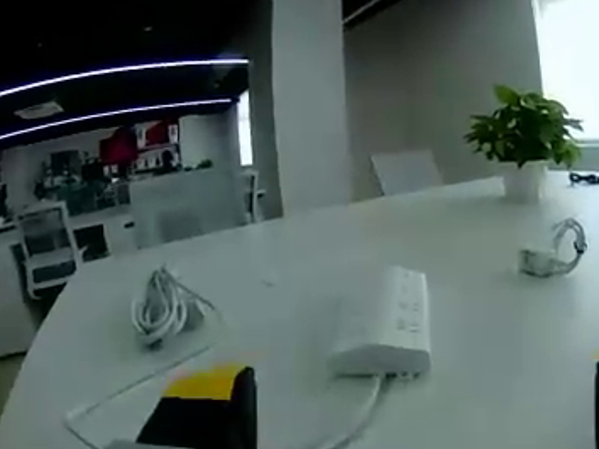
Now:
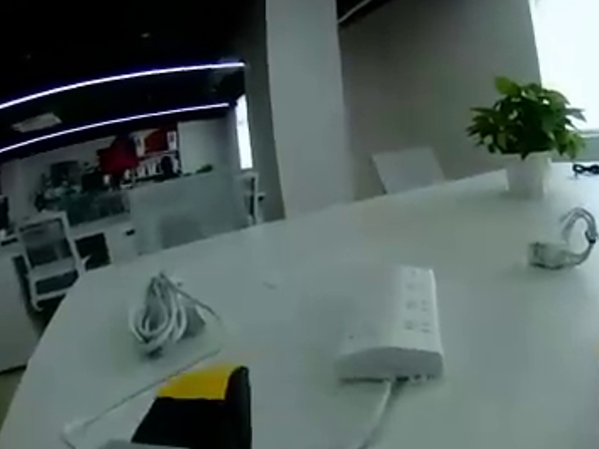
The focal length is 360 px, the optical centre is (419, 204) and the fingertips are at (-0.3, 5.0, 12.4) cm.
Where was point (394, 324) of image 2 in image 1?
[386, 324]
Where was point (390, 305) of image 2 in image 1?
[382, 306]
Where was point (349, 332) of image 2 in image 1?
[342, 330]
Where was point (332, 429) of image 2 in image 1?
[323, 421]
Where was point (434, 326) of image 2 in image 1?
[423, 326]
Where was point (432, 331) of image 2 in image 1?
[421, 331]
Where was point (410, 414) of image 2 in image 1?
[400, 409]
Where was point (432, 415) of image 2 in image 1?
[423, 412]
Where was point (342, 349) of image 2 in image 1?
[335, 346]
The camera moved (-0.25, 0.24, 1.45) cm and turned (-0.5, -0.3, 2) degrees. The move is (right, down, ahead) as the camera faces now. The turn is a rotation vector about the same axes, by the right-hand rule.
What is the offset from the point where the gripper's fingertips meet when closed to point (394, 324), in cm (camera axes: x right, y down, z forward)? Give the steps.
In image 1: (386, 324)
Lens distortion: small
Without the rotation = (386, 324) rotated by (0.5, 0.3, -2) degrees = (392, 322)
Parallax in x = 392 - 394 = -2 px, too small to triangulate
Depth by eye ~ 32.3 cm
Right of the camera ~ -2.4 cm
Down from the camera ~ 11.3 cm
Offset = (right, down, depth) - fingertips = (-2.4, 11.3, 32.3) - (-0.3, 5.0, 12.4) = (-2.1, 6.3, 19.9) cm
Between the fingers? no
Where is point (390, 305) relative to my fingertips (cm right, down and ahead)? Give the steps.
In image 1: (382, 306)
Lens distortion: small
Without the rotation = (382, 306) rotated by (0.5, 0.3, -2) degrees = (388, 304)
Parallax in x = 388 - 390 = -2 px, too small to triangulate
Depth by eye ~ 36.1 cm
Right of the camera ~ -3.1 cm
Down from the camera ~ 10.5 cm
Offset = (right, down, depth) - fingertips = (-3.1, 10.5, 36.1) - (-0.3, 5.0, 12.4) = (-2.8, 5.5, 23.7) cm
Between the fingers? no
